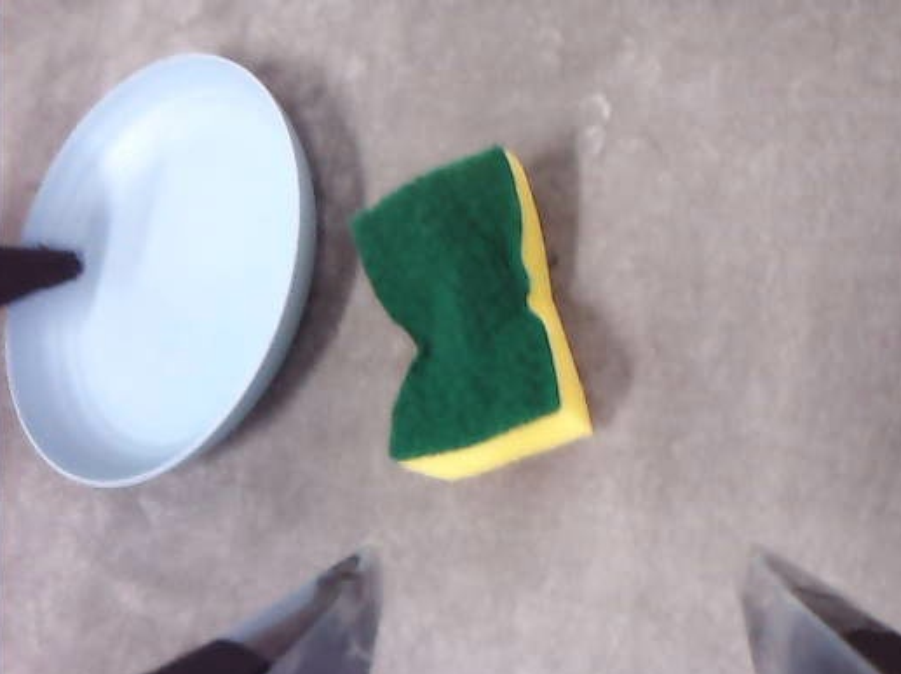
fingertip-to-plate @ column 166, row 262 displacement: 0.192 metres to the left, 0.004 metres up and 0.269 metres forward.
the sponge sideways correction: 0.032 metres to the left.
fingers to the sponge forward along the approach axis: 0.139 metres.
